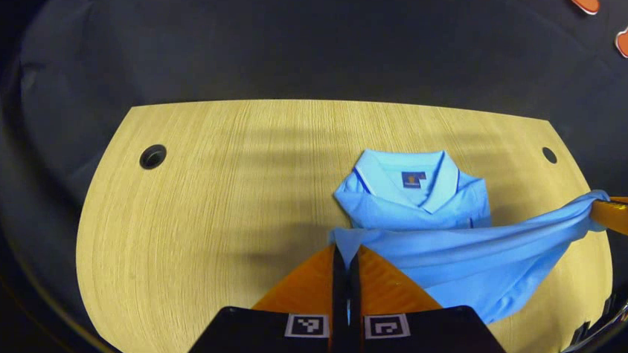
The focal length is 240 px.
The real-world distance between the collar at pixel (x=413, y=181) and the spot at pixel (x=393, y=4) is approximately 280 mm.
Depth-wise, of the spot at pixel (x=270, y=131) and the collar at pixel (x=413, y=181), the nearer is the collar at pixel (x=413, y=181).
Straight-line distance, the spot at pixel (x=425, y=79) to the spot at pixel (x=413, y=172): 188 mm.
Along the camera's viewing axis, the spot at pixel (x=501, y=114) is 418 mm out.
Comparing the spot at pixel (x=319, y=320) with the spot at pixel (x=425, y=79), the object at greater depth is the spot at pixel (x=425, y=79).
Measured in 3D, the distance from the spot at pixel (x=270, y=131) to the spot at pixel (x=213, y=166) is 116 mm.
